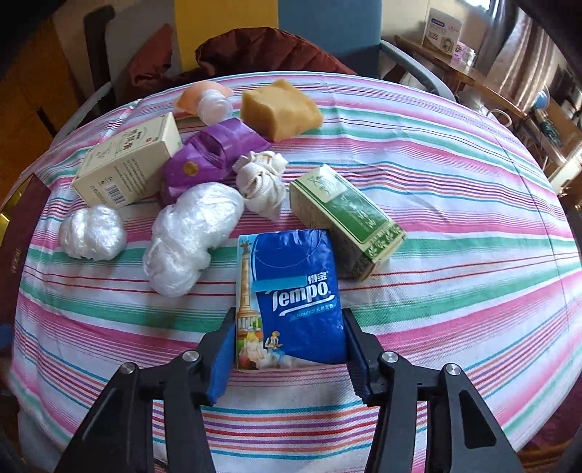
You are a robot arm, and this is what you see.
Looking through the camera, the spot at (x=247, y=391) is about 4.2 in away.
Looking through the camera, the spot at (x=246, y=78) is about 10.3 in away.
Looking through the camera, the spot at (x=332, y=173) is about 5.3 in away.
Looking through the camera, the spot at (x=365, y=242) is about 4.5 in away.
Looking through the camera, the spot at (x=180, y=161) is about 5.3 in away.
